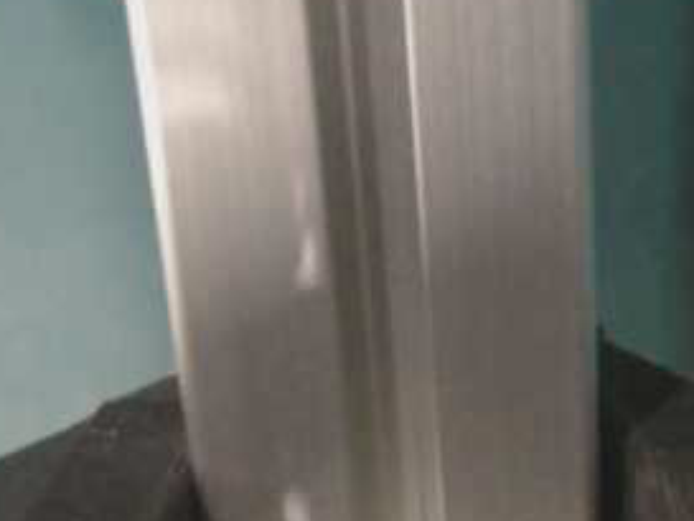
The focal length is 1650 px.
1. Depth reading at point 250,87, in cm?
Point 250,87 sits about 10.8 cm away.
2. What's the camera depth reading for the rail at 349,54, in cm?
11.0 cm or so.
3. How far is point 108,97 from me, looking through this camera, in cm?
Its depth is about 20.2 cm.
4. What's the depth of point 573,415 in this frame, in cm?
It's roughly 11.4 cm from the lens.
